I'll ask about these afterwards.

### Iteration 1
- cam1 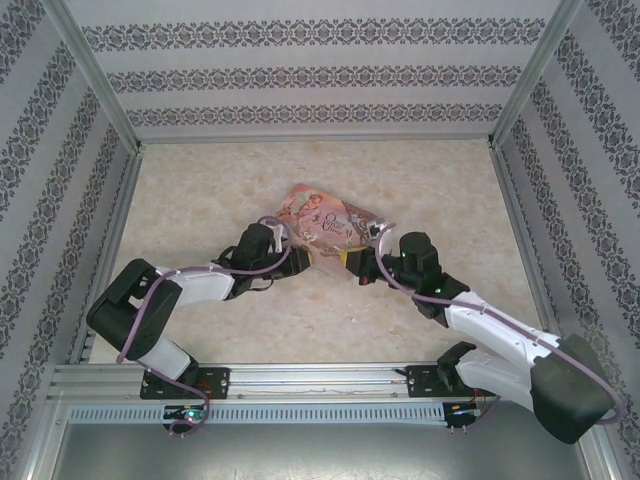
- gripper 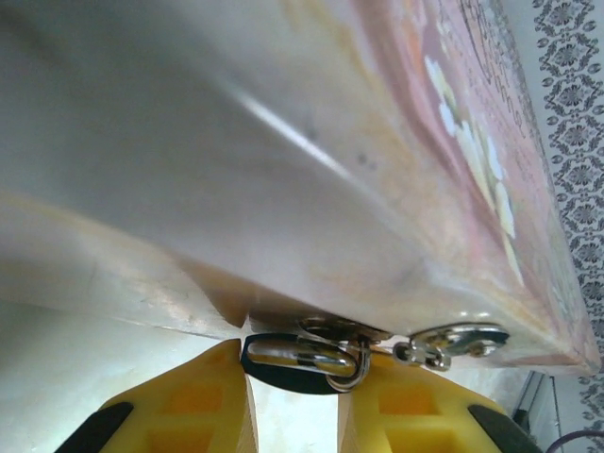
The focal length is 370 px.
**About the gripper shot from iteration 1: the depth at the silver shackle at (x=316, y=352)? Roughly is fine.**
I'd say 69 millimetres.


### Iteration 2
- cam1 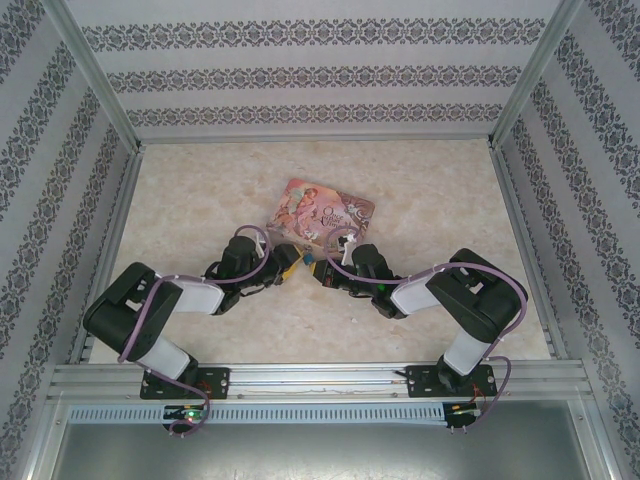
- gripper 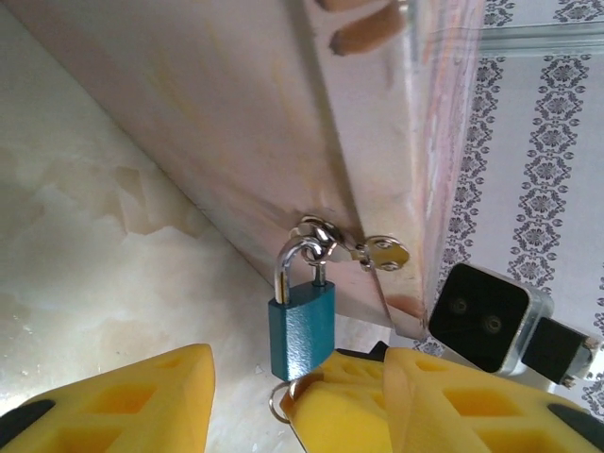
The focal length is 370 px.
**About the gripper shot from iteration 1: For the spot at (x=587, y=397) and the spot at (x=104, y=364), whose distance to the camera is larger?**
The spot at (x=587, y=397), I'd say.

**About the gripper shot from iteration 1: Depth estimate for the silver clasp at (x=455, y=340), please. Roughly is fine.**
Approximately 67 millimetres.

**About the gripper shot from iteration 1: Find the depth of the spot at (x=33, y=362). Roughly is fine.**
The camera is 102 millimetres from the spot at (x=33, y=362).

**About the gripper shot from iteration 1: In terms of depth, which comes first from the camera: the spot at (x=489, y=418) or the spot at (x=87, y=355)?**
Should be the spot at (x=489, y=418).

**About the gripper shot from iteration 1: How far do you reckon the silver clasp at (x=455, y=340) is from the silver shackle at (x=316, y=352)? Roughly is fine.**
Somewhere around 25 millimetres.

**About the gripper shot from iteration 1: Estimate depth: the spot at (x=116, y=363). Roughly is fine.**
118 millimetres or so.

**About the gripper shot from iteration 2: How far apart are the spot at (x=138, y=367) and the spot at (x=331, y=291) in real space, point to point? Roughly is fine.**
Approximately 64 millimetres.

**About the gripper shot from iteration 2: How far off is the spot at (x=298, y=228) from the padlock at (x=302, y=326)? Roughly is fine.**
approx 29 millimetres

